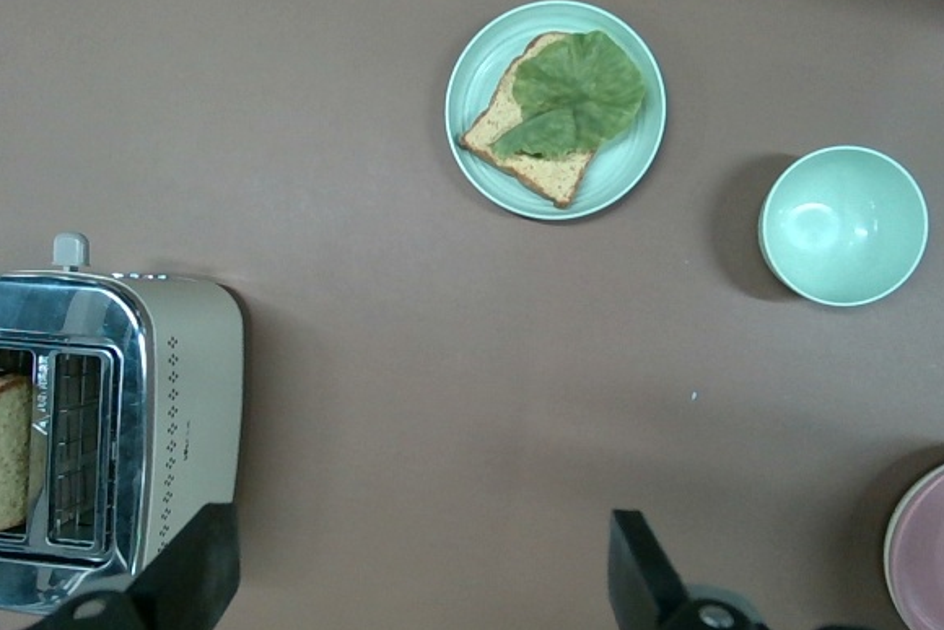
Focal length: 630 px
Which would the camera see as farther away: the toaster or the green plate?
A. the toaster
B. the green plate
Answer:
B
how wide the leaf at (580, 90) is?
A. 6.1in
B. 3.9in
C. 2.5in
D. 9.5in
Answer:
B
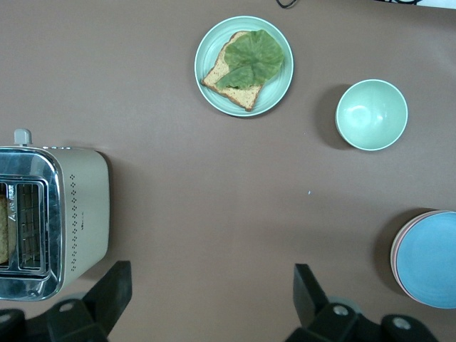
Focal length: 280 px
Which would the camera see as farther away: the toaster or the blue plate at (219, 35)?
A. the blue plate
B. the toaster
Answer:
A
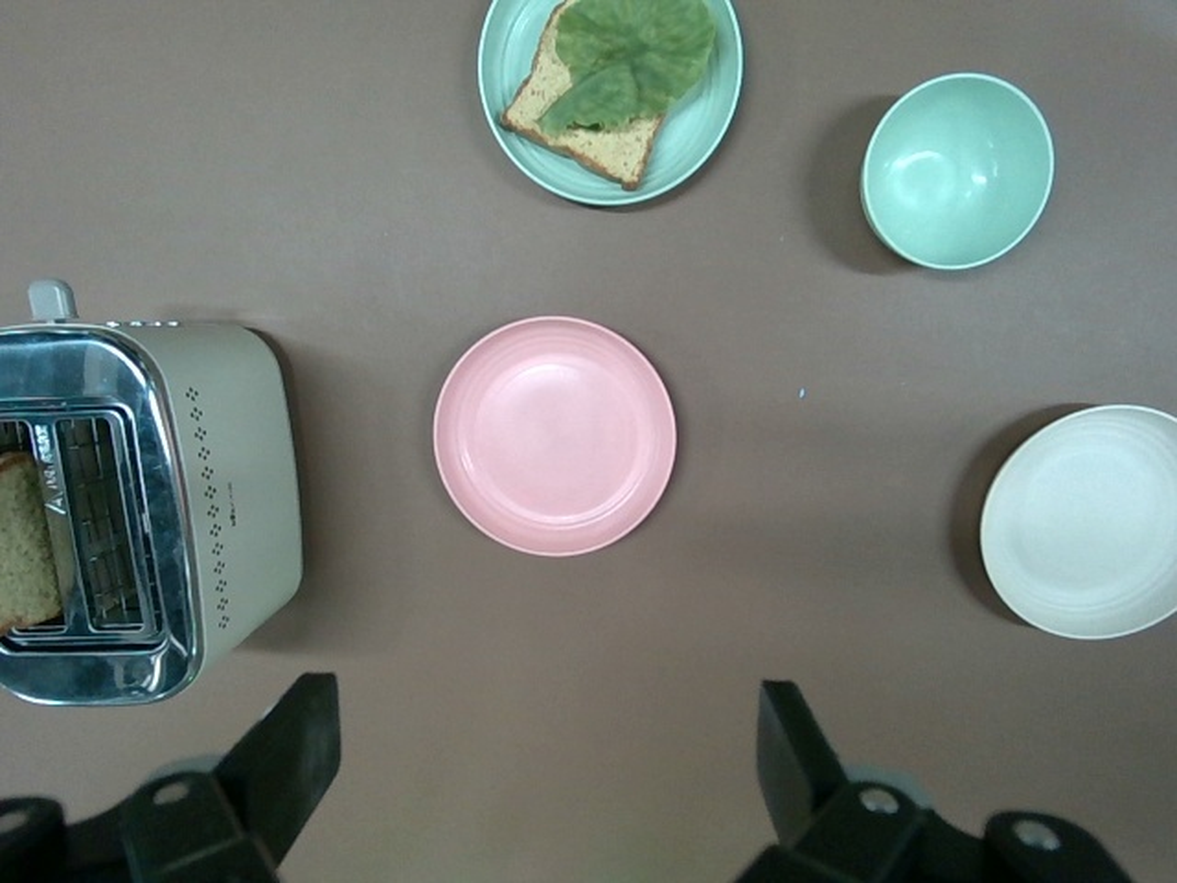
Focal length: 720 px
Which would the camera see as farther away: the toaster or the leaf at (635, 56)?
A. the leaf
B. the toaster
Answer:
A
